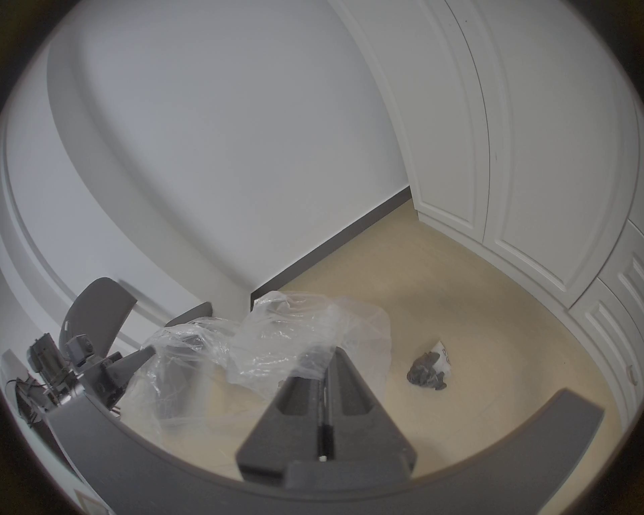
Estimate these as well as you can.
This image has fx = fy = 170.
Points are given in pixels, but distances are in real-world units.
How far is point (170, 311) located from point (363, 293)?
Answer: approx. 87.7 cm
What's the camera depth reading for point (318, 126)?
Answer: approx. 66.9 cm
depth of point (363, 293)
Answer: approx. 76.1 cm
Can you tell me whether point (393, 120) or point (295, 259) is closer to the camera?
Answer: point (393, 120)
please estimate depth for point (170, 311)
Answer: approx. 58.9 cm
Along the viewing direction, how far away is point (425, 331)?
Answer: approx. 52.4 cm
Estimate the camera's range to point (252, 184).
Answer: approx. 71.7 cm
